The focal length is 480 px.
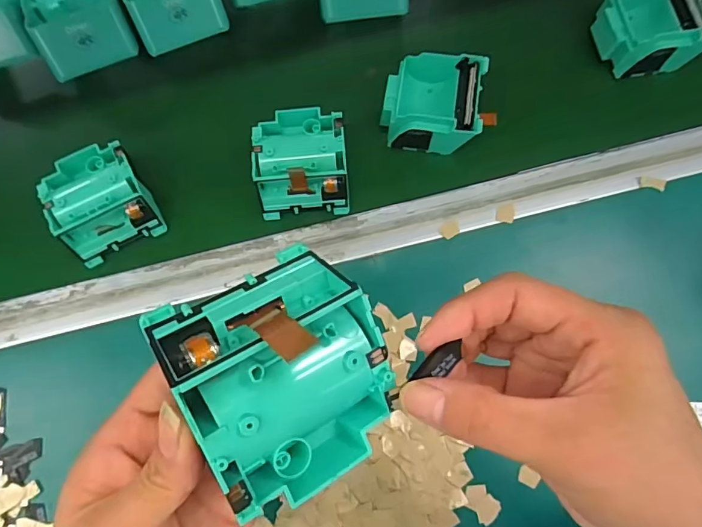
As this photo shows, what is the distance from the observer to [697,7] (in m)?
0.412

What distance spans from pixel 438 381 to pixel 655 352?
2.83 inches

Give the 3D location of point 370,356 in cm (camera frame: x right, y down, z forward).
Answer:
(0.7, 3.5, 18.3)

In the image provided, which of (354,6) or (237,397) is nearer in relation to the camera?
(237,397)

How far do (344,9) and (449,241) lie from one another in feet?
0.749

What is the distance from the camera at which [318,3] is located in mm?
442

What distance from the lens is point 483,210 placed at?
1.299 ft

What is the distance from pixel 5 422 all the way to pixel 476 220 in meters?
0.396

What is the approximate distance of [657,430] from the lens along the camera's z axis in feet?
0.519

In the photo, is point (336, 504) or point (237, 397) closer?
point (237, 397)

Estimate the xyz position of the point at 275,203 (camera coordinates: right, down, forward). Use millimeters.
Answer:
(-62, -49, 392)

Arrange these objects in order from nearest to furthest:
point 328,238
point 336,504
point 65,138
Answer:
point 336,504 → point 328,238 → point 65,138

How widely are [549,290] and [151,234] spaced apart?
12.81 inches

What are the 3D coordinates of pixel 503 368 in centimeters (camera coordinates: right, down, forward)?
(6.7, 4.7, 21.6)

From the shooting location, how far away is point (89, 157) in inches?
15.03

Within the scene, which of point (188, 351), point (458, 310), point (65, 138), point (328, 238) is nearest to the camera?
point (188, 351)

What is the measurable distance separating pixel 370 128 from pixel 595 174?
0.625 feet

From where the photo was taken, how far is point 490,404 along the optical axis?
0.548 feet

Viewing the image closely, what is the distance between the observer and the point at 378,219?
39.6 cm

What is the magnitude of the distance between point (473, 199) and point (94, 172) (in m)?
0.309

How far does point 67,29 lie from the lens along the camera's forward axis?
40.3 cm

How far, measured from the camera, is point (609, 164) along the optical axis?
407mm

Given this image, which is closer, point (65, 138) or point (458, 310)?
point (458, 310)
